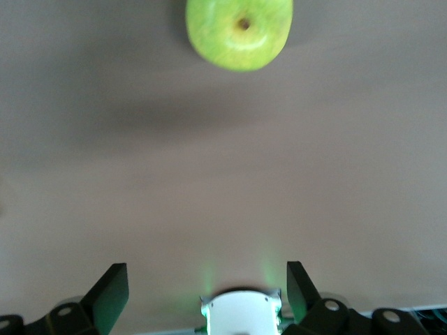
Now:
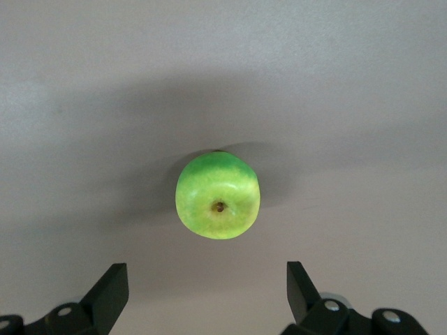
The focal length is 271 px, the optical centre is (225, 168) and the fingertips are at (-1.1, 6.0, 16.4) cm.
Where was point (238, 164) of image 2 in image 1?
out of view
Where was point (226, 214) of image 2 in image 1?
[252, 33]
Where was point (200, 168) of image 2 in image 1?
out of view
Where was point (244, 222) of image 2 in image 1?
[272, 47]
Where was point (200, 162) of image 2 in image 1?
out of view
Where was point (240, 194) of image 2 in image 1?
[272, 2]
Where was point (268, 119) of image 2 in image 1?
out of view
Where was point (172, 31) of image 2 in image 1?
out of view
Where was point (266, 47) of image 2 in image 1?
out of view
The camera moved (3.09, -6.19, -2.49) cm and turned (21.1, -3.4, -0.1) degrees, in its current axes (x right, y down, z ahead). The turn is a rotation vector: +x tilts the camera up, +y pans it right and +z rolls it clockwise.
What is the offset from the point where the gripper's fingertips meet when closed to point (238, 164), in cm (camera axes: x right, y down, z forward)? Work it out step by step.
Match in image 1: out of view, so can't triangulate
Depth ~ 25.0 cm
Right of the camera = (x - centre x) * depth / focal length = (238 - 225) * 25.0 / 271 = 1.2 cm
Down from the camera = (y - centre y) * depth / focal length = (164 - 168) * 25.0 / 271 = -0.4 cm
Offset = (right, down, depth) - fingertips = (1.2, -0.4, 25.0) - (-1.1, 6.0, 16.4) = (2.3, -6.4, 8.6) cm
Would closing now pinch that exact spot? no
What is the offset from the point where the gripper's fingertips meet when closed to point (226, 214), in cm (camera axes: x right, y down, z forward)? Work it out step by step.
Match in image 1: (252, 33)
Lens distortion: small
Without the rotation = (252, 33) rotated by (-21.1, 3.4, 0.1) degrees = (265, 142)
Shift in y = 142 - 214 = -72 px
Pixels from centre = 142 - 168 = -26 px
Depth = (focal length * move down - pixels from centre * move ahead) / shift = (271 * (-6.19) - (-26) * (-2.49)) / (-72) = (-1677.49 - 64.74) / (-72) = -1742.23 / (-72) = 24.2 cm
Right of the camera = (x - centre x) * depth / focal length = (226 - 225) * 24.2 / 271 = 0.1 cm
Down from the camera = (y - centre y) * depth / focal length = (214 - 168) * 24.2 / 271 = 4.1 cm
Offset = (right, down, depth) - fingertips = (0.1, 4.1, 24.2) - (-1.1, 6.0, 16.4) = (1.2, -1.9, 7.8) cm
Would closing now pinch that exact spot? no
